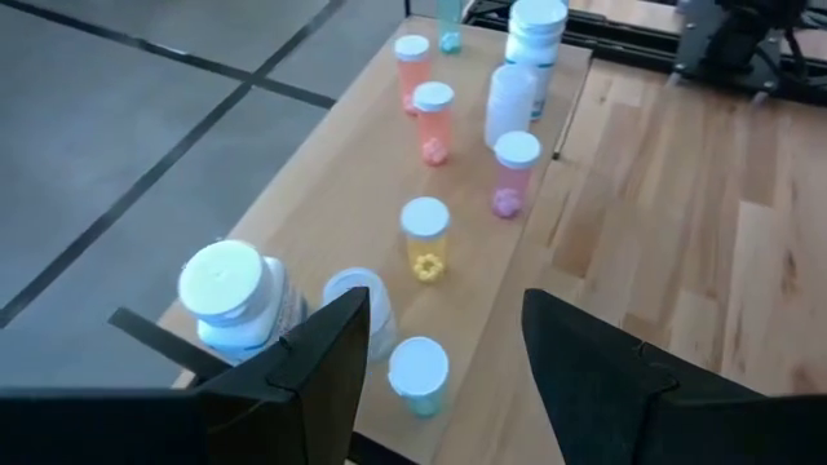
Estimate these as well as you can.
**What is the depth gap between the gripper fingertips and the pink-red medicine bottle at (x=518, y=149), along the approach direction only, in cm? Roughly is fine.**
Roughly 16 cm ahead of the tips.

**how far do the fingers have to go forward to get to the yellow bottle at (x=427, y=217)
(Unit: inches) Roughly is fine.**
5 in from the fingertips.

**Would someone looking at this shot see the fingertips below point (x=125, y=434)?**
No.

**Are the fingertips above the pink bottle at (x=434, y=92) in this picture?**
No.

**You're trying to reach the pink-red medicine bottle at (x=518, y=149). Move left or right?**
right

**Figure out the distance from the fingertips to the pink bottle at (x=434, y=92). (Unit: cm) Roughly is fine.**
Looks like 21 cm.

